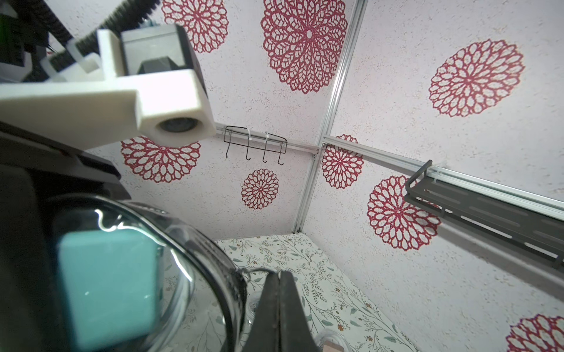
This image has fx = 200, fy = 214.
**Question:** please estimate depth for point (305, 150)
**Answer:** 33.0 in

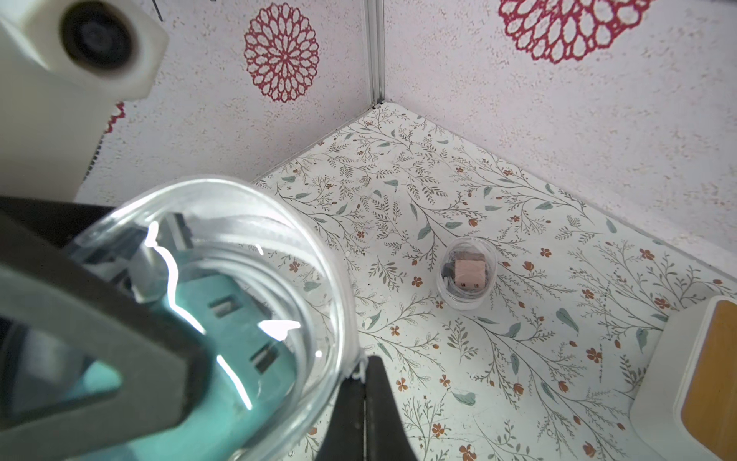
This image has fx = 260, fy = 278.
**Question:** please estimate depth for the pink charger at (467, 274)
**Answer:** 14.9 in

